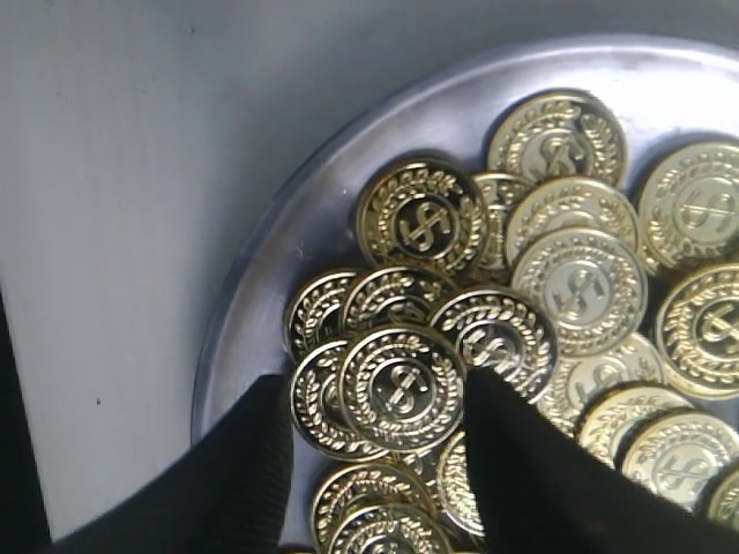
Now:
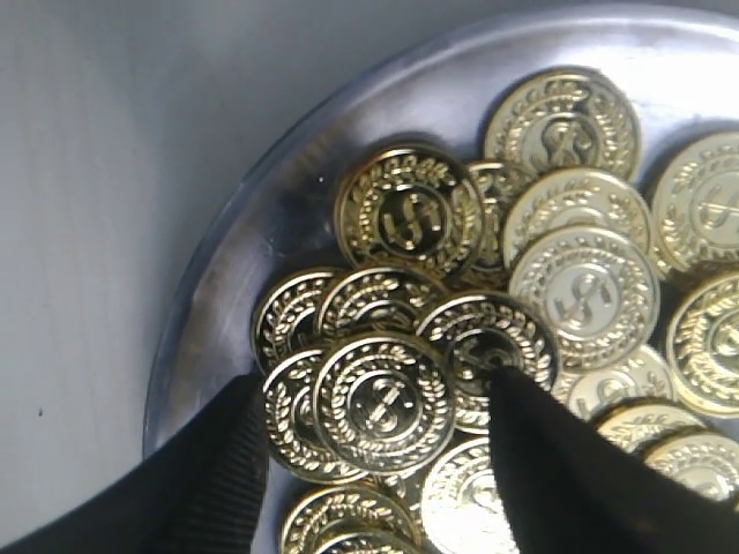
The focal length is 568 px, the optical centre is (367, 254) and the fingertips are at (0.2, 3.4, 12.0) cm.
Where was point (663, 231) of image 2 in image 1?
[649, 231]
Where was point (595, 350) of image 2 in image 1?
[590, 337]
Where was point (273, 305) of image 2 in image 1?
[303, 302]
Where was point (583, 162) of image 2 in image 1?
[576, 171]
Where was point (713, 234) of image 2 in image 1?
[694, 233]
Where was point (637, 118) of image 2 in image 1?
[623, 132]
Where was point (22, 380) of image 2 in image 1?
[83, 372]
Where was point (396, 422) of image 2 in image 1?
[412, 404]
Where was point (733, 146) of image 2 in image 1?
[710, 154]
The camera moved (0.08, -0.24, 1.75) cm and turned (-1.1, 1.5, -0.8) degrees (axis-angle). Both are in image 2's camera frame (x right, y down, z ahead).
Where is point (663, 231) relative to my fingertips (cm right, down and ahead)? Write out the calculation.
In image 1: (649, 231)
Lens distortion: small
With the camera's turn undone = (649, 231) rotated by (1.1, -1.5, 0.8) degrees = (631, 224)
Disparity in x = 631 - 663 = -32 px
Pixels from centre = 631 - 367 = 264 px
Depth = (focal length * move right - pixels from centre * move ahead) / disparity = (568 * 0.08 - 264 * 1.75) / (-32) = (45.44 - 462) / (-32) = -416.56 / (-32) = 13.0 cm
Right of the camera = (x - centre x) * depth / focal length = (663 - 367) * 13.0 / 568 = 6.8 cm
Down from the camera = (y - centre y) * depth / focal length = (231 - 254) * 13.0 / 568 = -0.5 cm
From the fingertips = (right, down, depth) - fingertips = (6.8, -0.5, 13.0) - (0.2, 3.4, 12.0) = (6.6, -3.9, 1.0) cm
Between the fingers? no
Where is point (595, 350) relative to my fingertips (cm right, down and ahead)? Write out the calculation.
In image 1: (590, 337)
Lens distortion: small
With the camera's turn undone = (590, 337) rotated by (1.1, -1.5, 0.8) degrees = (571, 328)
Disparity in x = 571 - 595 = -24 px
Pixels from centre = 571 - 367 = 204 px
Depth = (focal length * move right - pixels from centre * move ahead) / disparity = (568 * 0.08 - 204 * 1.75) / (-24) = (45.44 - 357) / (-24) = -311.56 / (-24) = 13.0 cm
Right of the camera = (x - centre x) * depth / focal length = (595 - 367) * 13.0 / 568 = 5.2 cm
Down from the camera = (y - centre y) * depth / focal length = (350 - 254) * 13.0 / 568 = 2.2 cm
From the fingertips = (right, down, depth) - fingertips = (5.2, 2.2, 13.0) - (0.2, 3.4, 12.0) = (5.0, -1.2, 1.0) cm
Between the fingers? maybe
